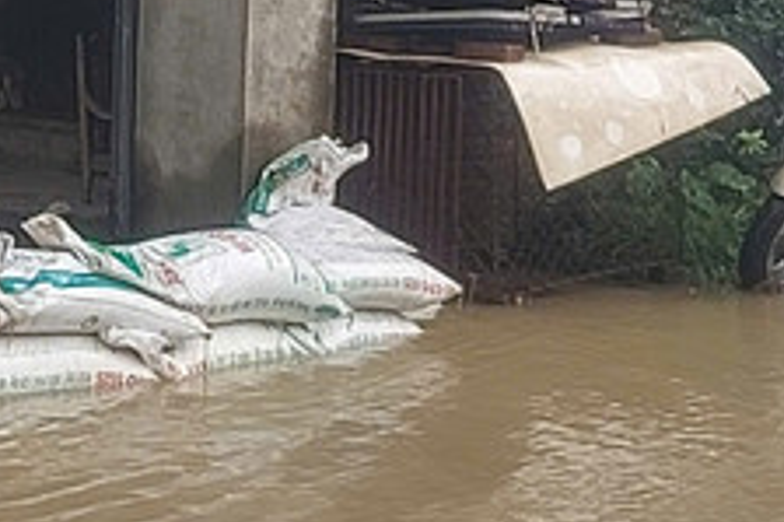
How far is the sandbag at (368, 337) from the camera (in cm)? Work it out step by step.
Edges: (305, 342), (419, 323)
Actual size ≈ 36.9 cm
Size in pixels = √((419 - 305)² + (342 - 323)²) = 116 px
Focal length ≈ 2030 px
Depth = focal length × actual size / size in pixels = 2030 × 36.9 / 116 = 645.8 cm
